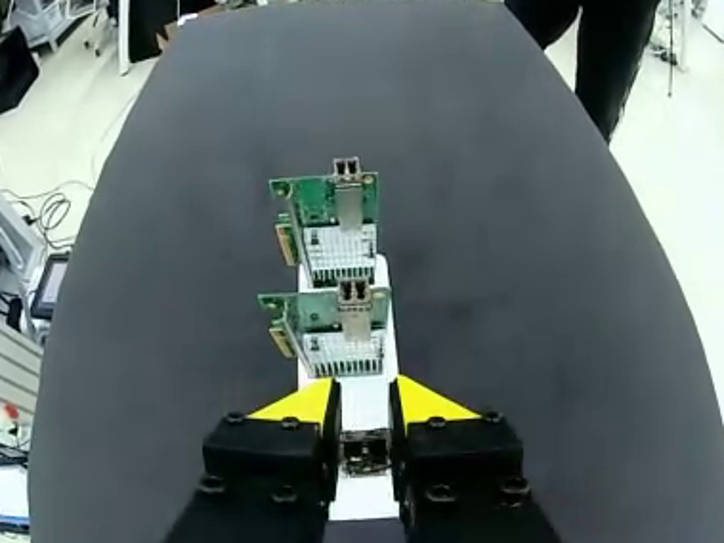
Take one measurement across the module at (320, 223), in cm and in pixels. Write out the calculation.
Actual span: about 6.8 cm
Edges: (276, 228), (377, 218)
Span in the image = sqrt((377 - 276)^2 + (228 - 218)^2) = 101 px
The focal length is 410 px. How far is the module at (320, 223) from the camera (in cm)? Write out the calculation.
Depth = focal length * actual span / span in the image = 410 * 6.8 / 101 = 27.6 cm
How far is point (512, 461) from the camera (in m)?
0.073
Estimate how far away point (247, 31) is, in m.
0.642
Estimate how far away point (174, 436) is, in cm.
27.4
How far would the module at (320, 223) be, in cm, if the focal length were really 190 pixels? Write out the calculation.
Depth = focal length * actual span / span in the image = 190 * 6.8 / 101 = 12.8 cm
